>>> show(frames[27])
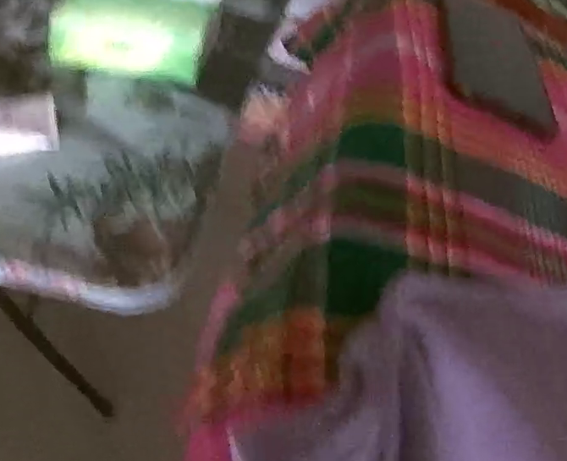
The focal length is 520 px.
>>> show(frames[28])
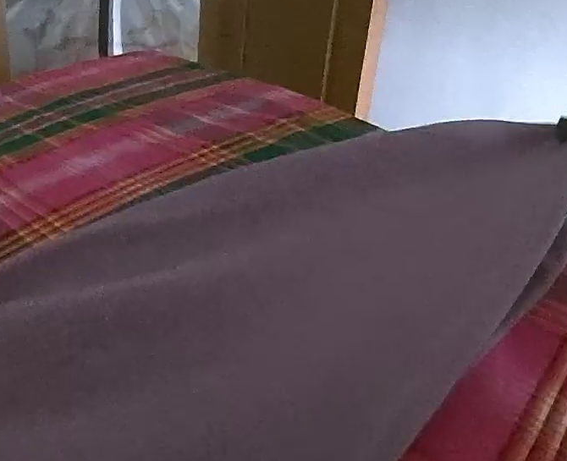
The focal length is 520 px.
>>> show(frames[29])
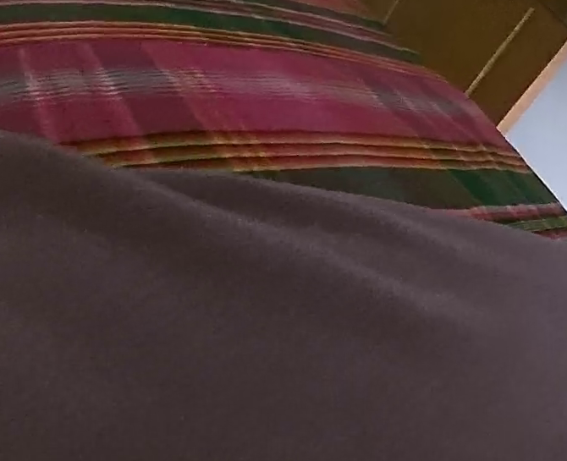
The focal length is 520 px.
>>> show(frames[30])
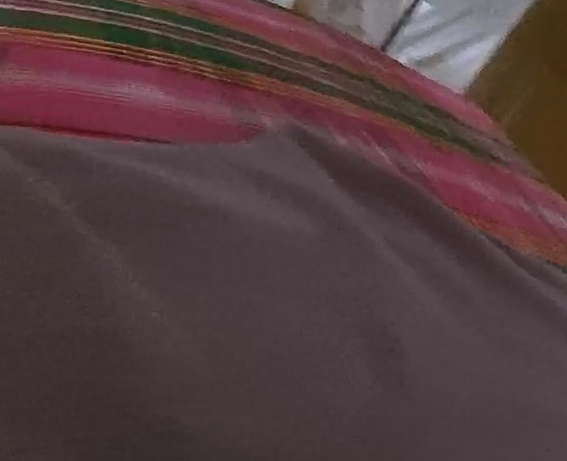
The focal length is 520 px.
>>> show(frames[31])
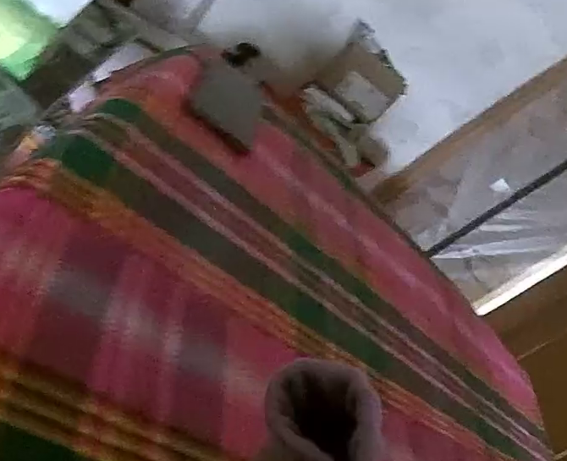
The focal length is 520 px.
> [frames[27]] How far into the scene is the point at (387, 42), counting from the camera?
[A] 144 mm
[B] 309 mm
B
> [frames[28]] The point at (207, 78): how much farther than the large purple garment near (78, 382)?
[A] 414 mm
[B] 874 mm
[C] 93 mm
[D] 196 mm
A
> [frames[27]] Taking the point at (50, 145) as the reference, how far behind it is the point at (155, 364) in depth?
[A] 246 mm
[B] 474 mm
B
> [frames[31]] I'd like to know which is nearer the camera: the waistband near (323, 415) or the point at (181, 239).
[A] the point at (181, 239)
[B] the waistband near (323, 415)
B
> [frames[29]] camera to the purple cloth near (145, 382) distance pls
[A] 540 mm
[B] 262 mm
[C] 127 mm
C
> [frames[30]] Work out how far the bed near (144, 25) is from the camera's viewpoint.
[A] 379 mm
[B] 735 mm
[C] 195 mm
A
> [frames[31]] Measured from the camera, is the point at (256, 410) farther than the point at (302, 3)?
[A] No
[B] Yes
A
